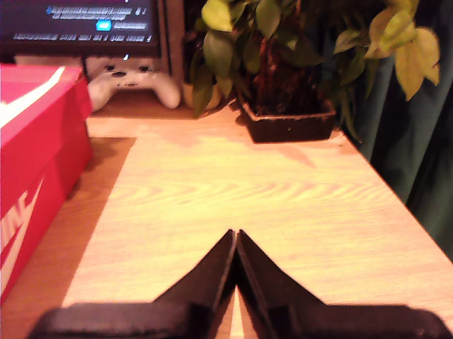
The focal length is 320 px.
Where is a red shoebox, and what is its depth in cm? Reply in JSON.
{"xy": [44, 100], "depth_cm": 30.4}
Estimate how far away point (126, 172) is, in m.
0.40
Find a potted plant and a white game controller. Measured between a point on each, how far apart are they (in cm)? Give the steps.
Potted plant: pixel (266, 53), depth ≈ 45.7 cm
White game controller: pixel (114, 80), depth ≈ 54.7 cm
Offset in the image plane ≈ 24.8 cm
Depth offset = 54.7 - 45.7 = 9.0 cm
Distance = sqrt(offset in the image plane^2 + depth offset^2) = sqrt(24.8^2 + 9.0^2) = 26.4 cm
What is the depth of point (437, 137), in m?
0.58
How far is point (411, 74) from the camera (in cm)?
37.1
